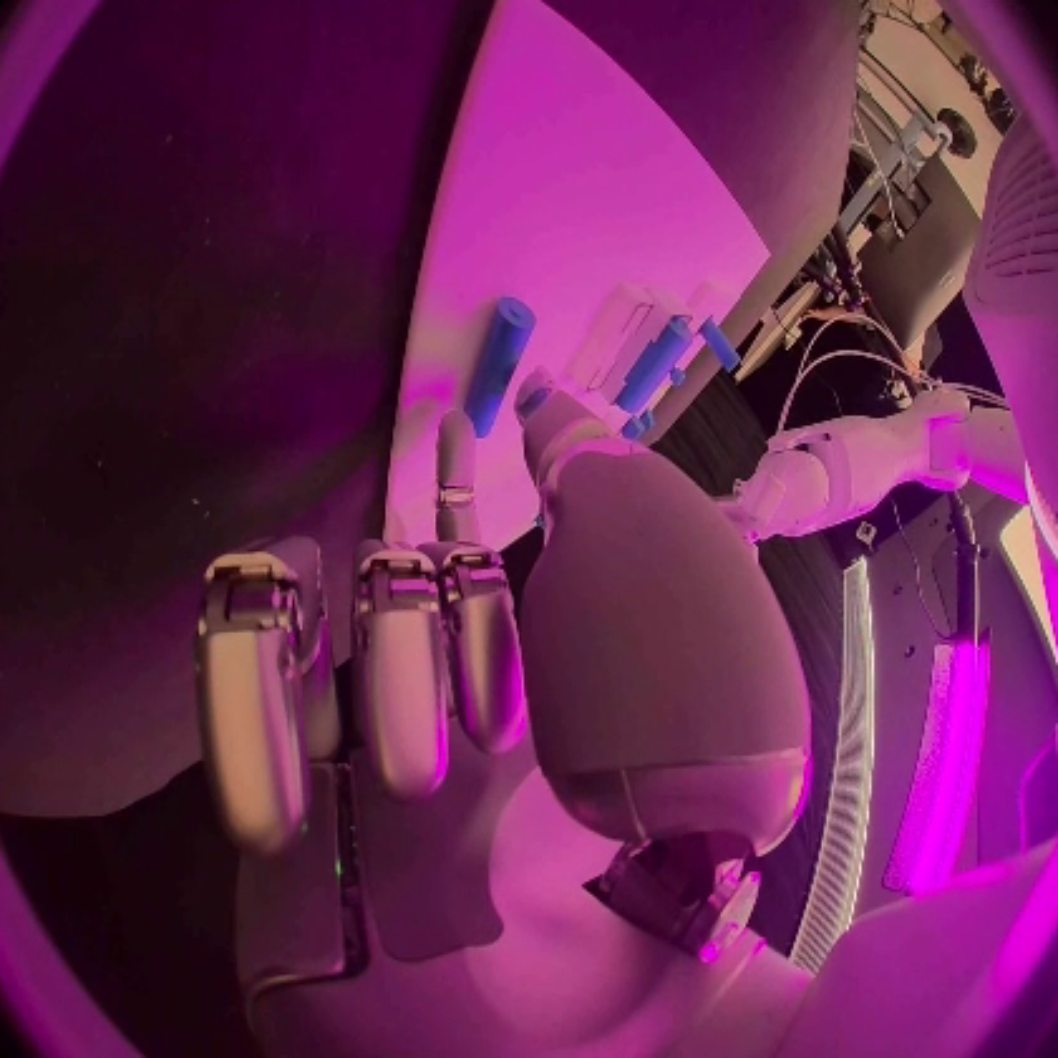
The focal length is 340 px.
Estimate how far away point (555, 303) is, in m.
0.131
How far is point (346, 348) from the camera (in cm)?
8.8
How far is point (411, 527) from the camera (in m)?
0.187
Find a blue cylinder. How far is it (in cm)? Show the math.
Pixel: (658, 356)
Edges: (622, 406), (686, 322)
Span in pixels = sqrt((686 - 622)^2 + (406 - 322)^2) = 106 px
Physical span ≈ 6.0 cm
Depth = focal length * physical span / span in pixels = 340 * 6.0 / 106 = 19.2 cm
